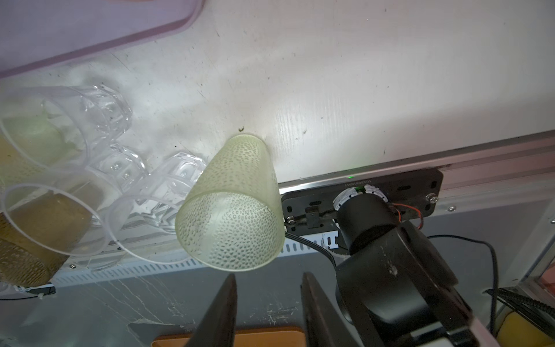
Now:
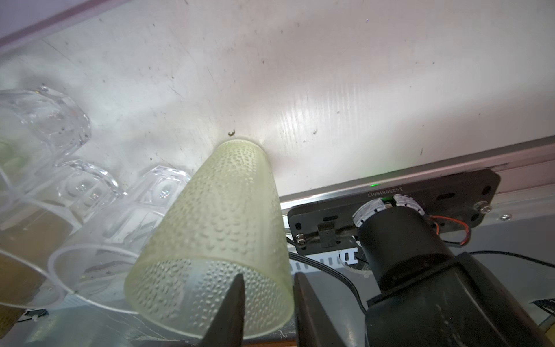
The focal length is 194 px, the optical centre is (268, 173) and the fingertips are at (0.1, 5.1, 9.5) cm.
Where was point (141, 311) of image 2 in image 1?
[180, 240]
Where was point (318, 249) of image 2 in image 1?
[305, 231]
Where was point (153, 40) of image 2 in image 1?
[191, 57]
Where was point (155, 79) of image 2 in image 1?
[188, 85]
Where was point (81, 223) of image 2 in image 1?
[121, 192]
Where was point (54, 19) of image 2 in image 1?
[124, 40]
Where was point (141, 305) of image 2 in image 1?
[181, 237]
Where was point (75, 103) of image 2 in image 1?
[124, 98]
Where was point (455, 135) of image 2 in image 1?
[409, 140]
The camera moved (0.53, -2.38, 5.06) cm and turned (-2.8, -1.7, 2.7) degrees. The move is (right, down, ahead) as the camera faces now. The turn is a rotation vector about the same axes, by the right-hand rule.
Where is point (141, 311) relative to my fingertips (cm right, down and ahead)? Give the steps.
In image 1: (180, 240)
Lens distortion: small
With the camera's turn undone = (180, 240) rotated by (2.8, 1.7, -2.7) degrees = (191, 233)
Parallax in y = 233 - 311 = -78 px
Pixels from centre = 233 - 173 = 60 px
Depth = (focal length * move down - pixels from centre * move ahead) / parallax = (194 * (-2.38) - 60 * 5.06) / (-78) = (-461.72 - 303.6) / (-78) = -765.32 / (-78) = 9.8 cm
Right of the camera ≈ -6.4 cm
Down from the camera ≈ 6.5 cm
Offset = (right, down, depth) - fingertips = (-6.4, 6.5, 9.8) - (0.1, 5.1, 9.5) = (-6.5, 1.4, 0.3) cm
Between the fingers? no
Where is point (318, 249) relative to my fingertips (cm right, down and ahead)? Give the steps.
In image 1: (305, 231)
Lens distortion: small
With the camera's turn undone = (305, 231) rotated by (2.8, 1.7, -2.7) degrees = (313, 219)
Parallax in y = 219 - 249 = -30 px
Pixels from centre = 219 - 173 = 46 px
Depth = (focal length * move down - pixels from centre * move ahead) / parallax = (194 * (-2.38) - 46 * 5.06) / (-30) = (-461.72 - 232.76) / (-30) = -694.48 / (-30) = 23.1 cm
Right of the camera ≈ 5.9 cm
Down from the camera ≈ 8.5 cm
Offset = (right, down, depth) - fingertips = (5.9, 8.5, 23.1) - (0.1, 5.1, 9.5) = (5.8, 3.4, 13.6) cm
Between the fingers? no
